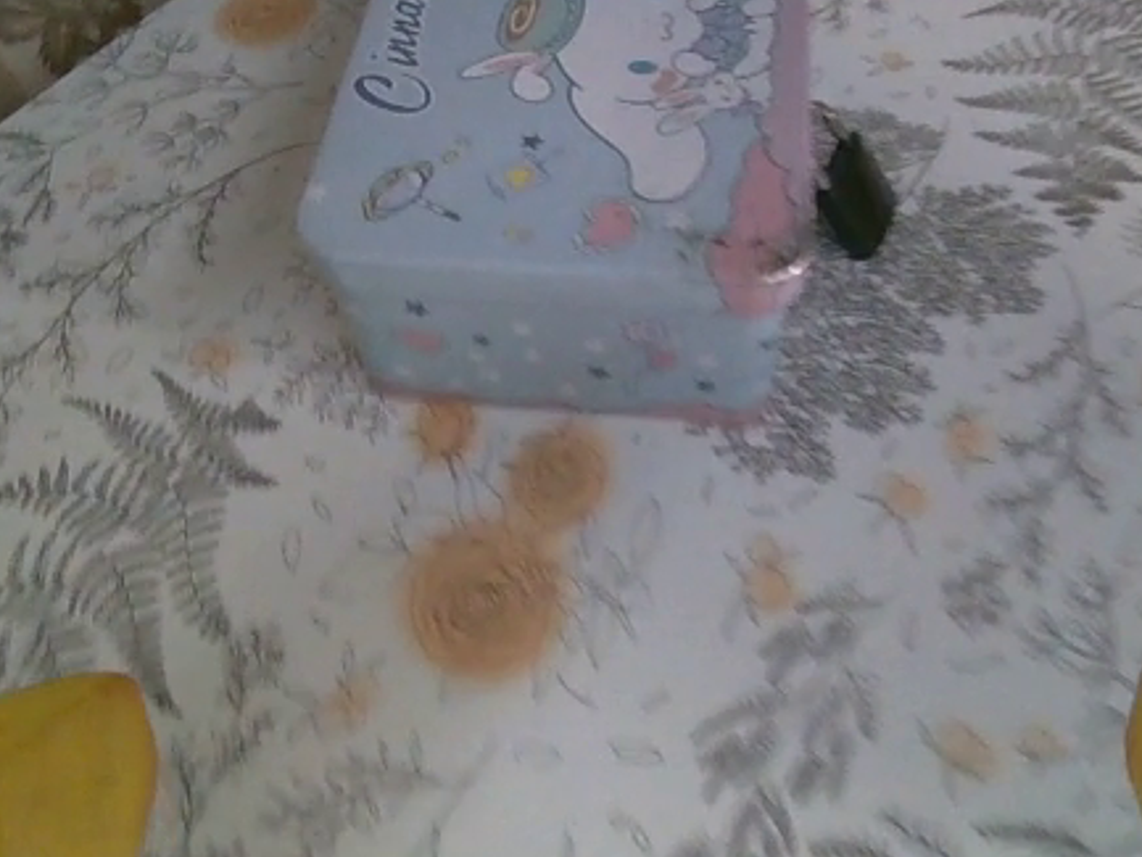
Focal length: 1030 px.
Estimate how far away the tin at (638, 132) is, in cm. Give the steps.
Physical size ≈ 13.0 cm
Opposite edges: (333, 111), (820, 146)
Size in pixels = √((820 − 333)² + (146 − 111)²) = 488 px
Depth = focal length × physical size ÷ size in pixels = 1030 × 13.0 ÷ 488 = 27.4 cm
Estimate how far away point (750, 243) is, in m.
0.250
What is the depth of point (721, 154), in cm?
26.6
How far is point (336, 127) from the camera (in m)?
0.274
